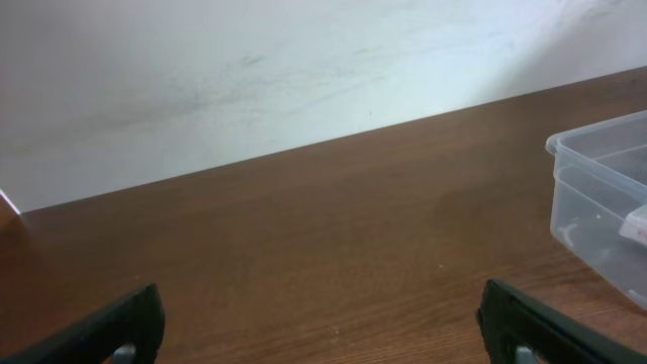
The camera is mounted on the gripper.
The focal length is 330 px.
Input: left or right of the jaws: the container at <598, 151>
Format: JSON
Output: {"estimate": "right"}
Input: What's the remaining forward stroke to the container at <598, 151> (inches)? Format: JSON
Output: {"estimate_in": 8.0}
